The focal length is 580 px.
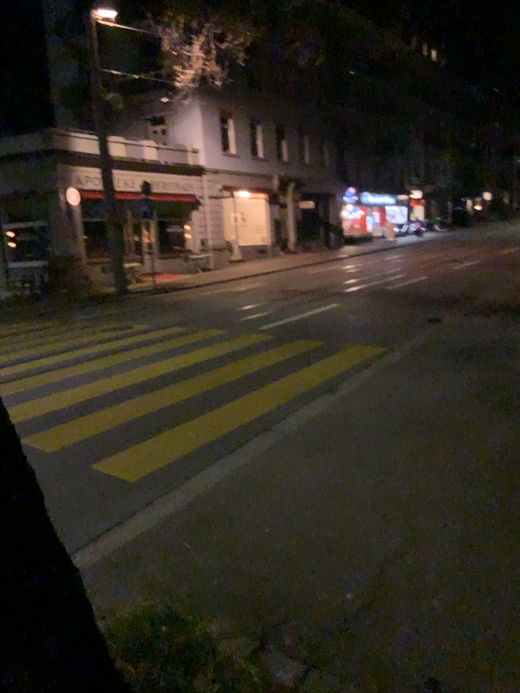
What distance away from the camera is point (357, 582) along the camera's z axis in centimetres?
260

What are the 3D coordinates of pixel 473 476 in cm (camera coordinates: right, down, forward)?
(137, 88, 370)

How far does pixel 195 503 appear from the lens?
12.3 ft

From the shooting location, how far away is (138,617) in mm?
2135

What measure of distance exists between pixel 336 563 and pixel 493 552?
0.76 m

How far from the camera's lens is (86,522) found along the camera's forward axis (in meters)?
3.70

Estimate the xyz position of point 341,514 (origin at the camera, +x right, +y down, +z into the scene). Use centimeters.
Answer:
(48, 103, 338)

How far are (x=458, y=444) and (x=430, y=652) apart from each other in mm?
2392

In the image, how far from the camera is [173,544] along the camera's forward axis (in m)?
3.08

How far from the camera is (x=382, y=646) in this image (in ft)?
7.05

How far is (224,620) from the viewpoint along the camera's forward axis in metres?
2.33

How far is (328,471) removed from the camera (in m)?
4.07

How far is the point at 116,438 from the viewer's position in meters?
4.98

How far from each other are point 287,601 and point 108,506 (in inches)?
72.5

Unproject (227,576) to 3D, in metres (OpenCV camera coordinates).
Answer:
(-0.15, 1.11, 2.71)
